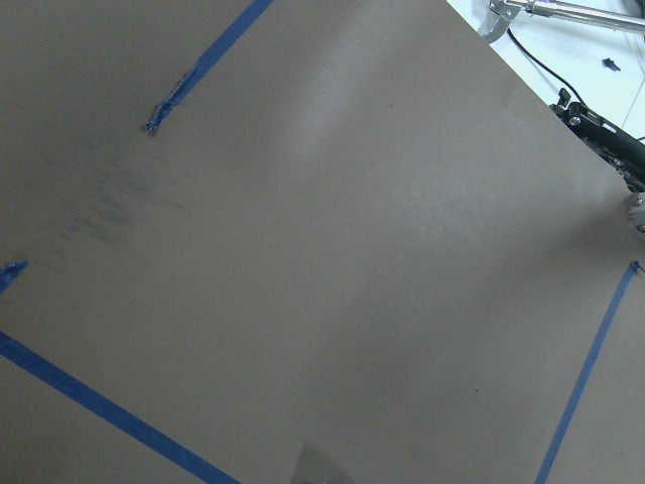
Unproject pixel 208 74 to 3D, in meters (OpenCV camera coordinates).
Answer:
(-0.078, -0.115, 0.317)

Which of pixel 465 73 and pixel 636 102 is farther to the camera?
pixel 636 102

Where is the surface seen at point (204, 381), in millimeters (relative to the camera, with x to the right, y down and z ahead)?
(-74, 85, 291)

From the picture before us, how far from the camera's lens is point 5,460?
249 millimetres

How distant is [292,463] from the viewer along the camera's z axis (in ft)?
0.999

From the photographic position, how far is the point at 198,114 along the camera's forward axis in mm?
311

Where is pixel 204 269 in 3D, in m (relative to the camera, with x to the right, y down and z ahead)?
(-0.076, 0.016, 0.300)

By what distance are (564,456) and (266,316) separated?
0.280m

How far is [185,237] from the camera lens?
11.74 inches

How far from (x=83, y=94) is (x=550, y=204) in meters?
0.376

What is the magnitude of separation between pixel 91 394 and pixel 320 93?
0.820ft

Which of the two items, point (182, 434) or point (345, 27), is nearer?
point (182, 434)

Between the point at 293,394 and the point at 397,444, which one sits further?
the point at 397,444

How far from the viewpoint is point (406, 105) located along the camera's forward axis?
0.373 metres

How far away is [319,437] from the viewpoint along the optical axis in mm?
313

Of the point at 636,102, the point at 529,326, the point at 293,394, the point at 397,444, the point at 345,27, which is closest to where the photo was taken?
the point at 293,394

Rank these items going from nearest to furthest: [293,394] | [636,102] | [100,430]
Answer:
[100,430] → [293,394] → [636,102]

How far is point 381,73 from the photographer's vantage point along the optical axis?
36.8 cm

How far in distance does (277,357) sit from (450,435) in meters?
0.147

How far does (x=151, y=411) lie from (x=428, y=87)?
0.314 meters

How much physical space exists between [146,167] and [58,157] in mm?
49

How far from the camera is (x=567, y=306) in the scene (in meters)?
0.408

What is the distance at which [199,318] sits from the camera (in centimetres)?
29.5
